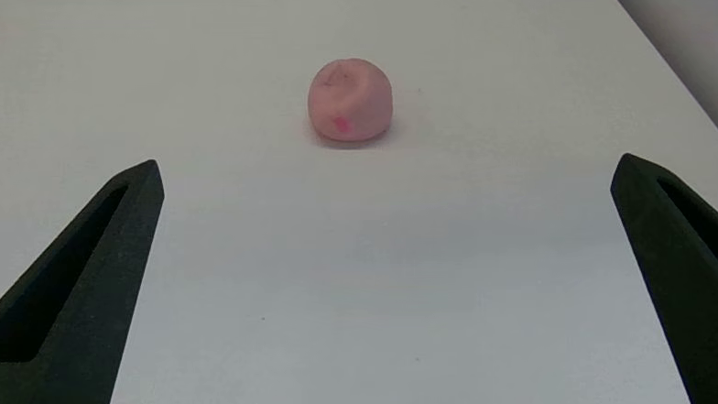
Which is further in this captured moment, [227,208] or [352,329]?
[227,208]

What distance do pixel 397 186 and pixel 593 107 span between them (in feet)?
0.590

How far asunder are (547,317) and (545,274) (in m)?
0.030

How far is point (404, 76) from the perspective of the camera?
0.496 m

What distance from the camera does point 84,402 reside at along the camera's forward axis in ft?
0.256

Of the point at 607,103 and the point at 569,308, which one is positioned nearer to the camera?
the point at 569,308

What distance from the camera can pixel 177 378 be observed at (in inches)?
10.83

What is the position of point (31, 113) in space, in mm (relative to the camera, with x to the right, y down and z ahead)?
(-263, -72, 462)

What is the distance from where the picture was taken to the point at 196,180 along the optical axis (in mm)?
392

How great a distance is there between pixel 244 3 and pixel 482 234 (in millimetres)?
407

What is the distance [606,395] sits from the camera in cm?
26.9

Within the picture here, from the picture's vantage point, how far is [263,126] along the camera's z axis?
1.445 feet

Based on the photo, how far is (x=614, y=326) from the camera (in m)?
0.298

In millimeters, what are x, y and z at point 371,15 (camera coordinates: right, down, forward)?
(12, -188, 597)

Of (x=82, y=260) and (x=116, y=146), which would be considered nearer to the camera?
(x=82, y=260)

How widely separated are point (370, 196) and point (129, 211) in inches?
11.08

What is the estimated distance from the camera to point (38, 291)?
0.082m

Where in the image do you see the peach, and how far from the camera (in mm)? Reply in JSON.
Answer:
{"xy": [349, 101], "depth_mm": 406}
